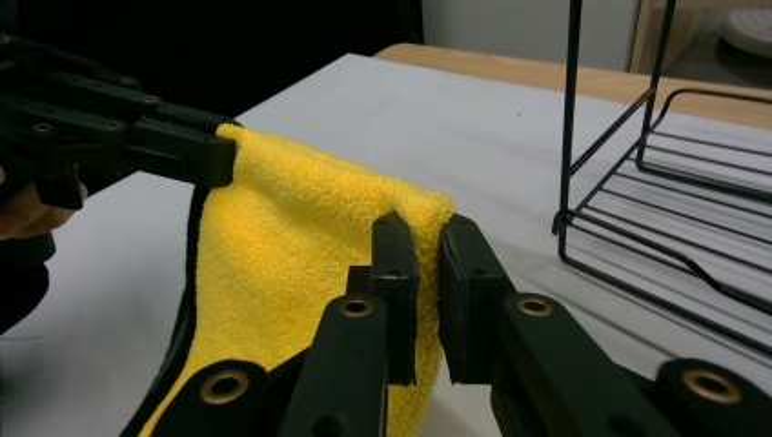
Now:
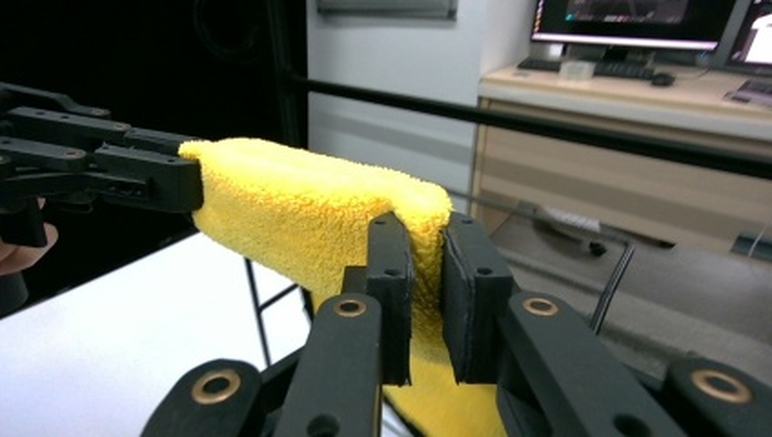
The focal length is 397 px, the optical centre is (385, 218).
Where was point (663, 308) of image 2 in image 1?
out of view
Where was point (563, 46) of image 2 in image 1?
out of view
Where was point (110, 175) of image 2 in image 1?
moved
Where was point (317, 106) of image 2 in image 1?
out of view
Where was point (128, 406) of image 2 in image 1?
hidden
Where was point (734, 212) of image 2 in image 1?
out of view
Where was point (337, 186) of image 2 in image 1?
moved
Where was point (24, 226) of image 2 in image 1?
moved
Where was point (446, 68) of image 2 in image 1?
out of view
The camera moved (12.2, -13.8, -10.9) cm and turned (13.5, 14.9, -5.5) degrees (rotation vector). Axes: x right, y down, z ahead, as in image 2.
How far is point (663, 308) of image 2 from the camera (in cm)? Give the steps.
Match in image 1: out of view, so can't triangulate
Estimated depth: about 142.1 cm
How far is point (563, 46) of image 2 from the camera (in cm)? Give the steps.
Match in image 1: out of view, so can't triangulate
Estimated depth: about 163.1 cm
